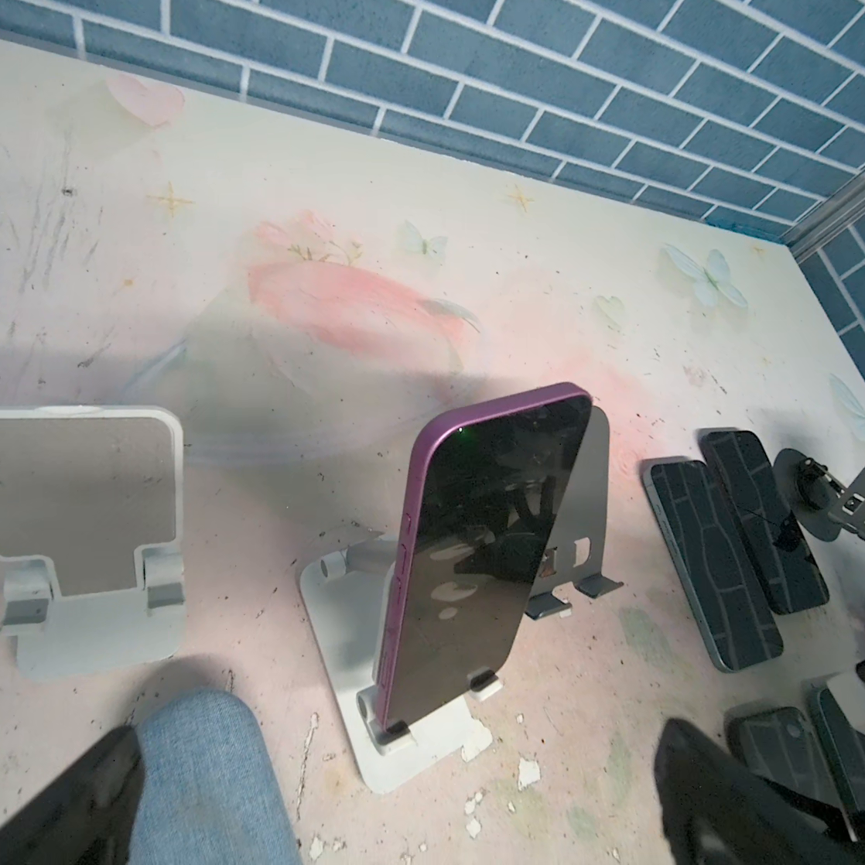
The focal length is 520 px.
In the direction the gripper is pointing, would moving 0.3 meters leave the fingertips short of the white phone stand at (340, 620)?
a. No b. Yes
-> a
From the camera's view, to reach the empty white stand at (70, 490), which way must the white phone stand at (340, 620) travel horizontally?
a. right b. left
-> b
is the empty white stand at (70, 490) down or up from the white phone stand at (340, 620) in the frame
a. down b. up
-> b
The empty white stand at (70, 490) is the target. Does the white phone stand at (340, 620) need to go farther from the camera or closer to it to reach it? Choose one.
a. farther b. closer
-> b
